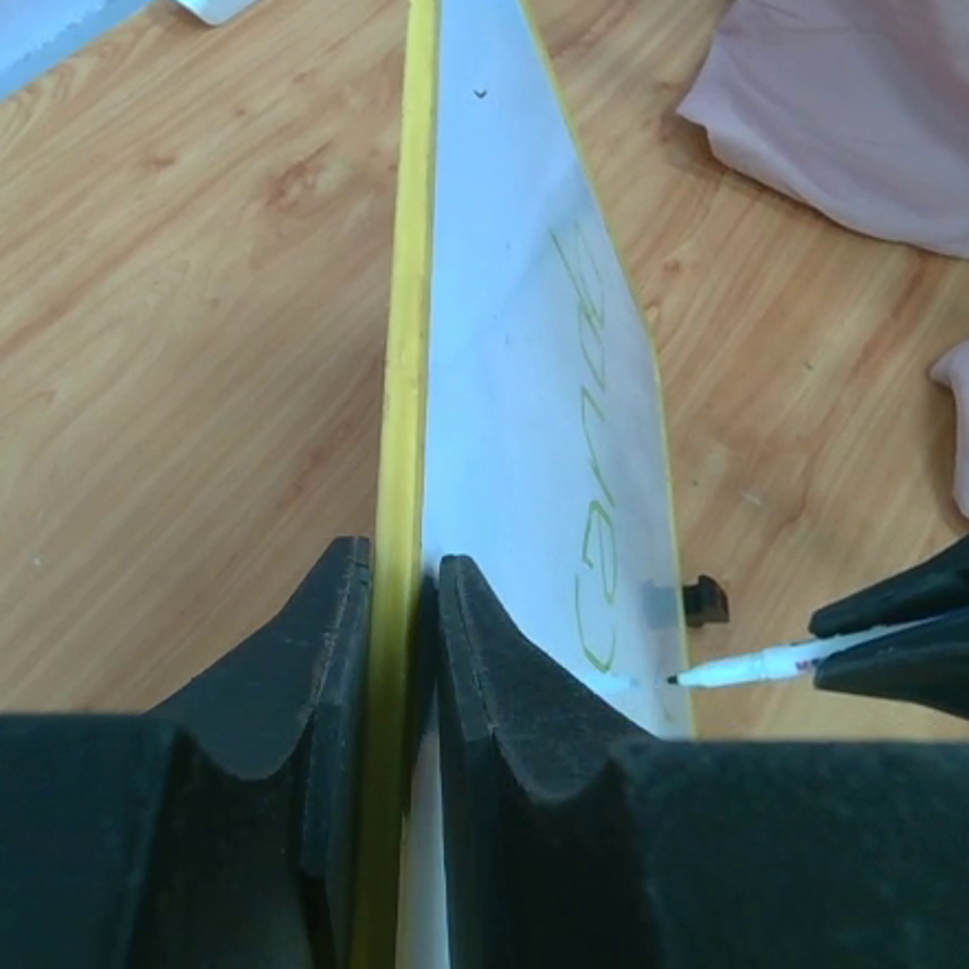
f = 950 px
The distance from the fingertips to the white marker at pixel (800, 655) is 18.7 cm.
